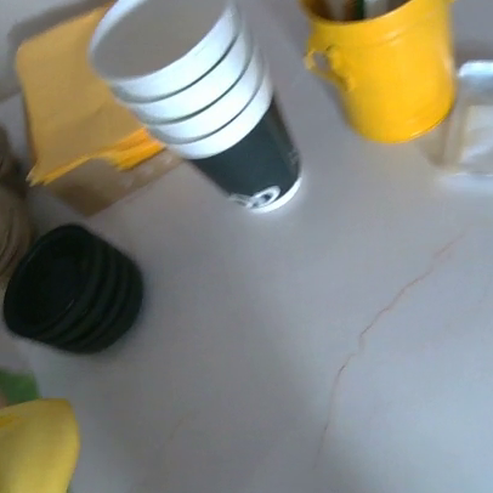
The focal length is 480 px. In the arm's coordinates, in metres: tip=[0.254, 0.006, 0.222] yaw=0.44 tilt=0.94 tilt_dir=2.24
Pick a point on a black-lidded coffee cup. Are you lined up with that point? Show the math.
Black-lidded coffee cup: at (73, 287)
Spot straight below the gripper: (419, 460)
Error right in the picture ≈ -0.232 m
Error up in the picture ≈ 0.115 m
Picture right, in the arm's axes = (cos(yaw), sin(yaw)) = (cos(0.44), sin(0.44)) = (0.905, 0.426)
Picture up, in the arm's axes = (-sin(yaw), cos(yaw)) = (-0.426, 0.905)
Move = error right * picture right + error up * picture up = -0.232 * (0.905, 0.426) + 0.115 * (-0.426, 0.905) = (-0.259, 0.005) m
Target = tip + move = (0.254, 0.006) + (-0.259, 0.005) = (-0.005, 0.011) m
Length of the move = sqrt((-0.259)^2 + 0.005^2) = 0.259 m
Lined up (within 0.02 m)? 0.259 >= 0.02, so no
